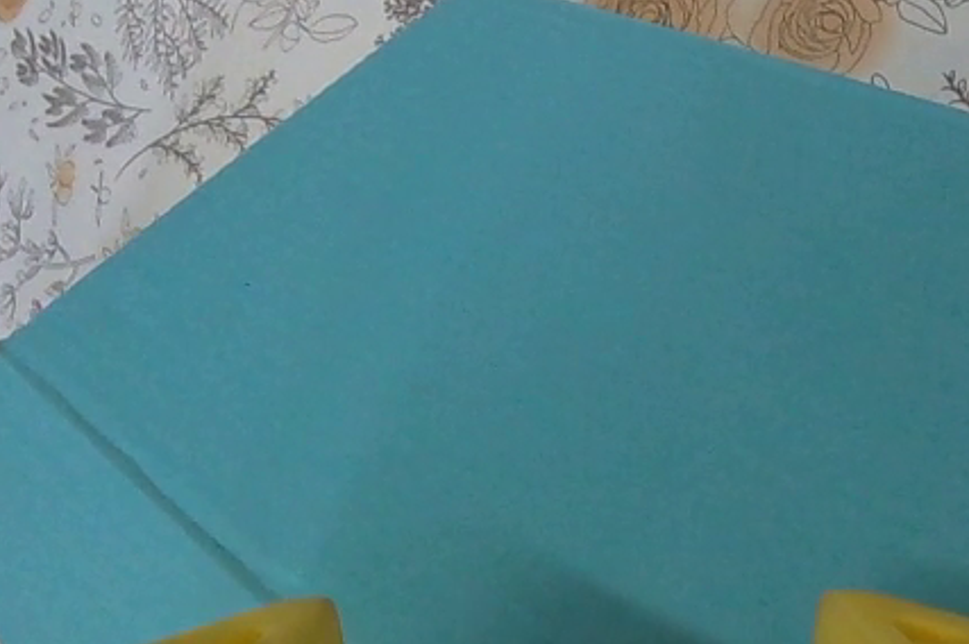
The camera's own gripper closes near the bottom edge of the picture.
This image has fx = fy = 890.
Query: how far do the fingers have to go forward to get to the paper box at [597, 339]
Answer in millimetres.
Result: 48 mm
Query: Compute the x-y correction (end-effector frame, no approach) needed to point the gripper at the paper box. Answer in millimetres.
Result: Right by 4 mm, up by 10 mm
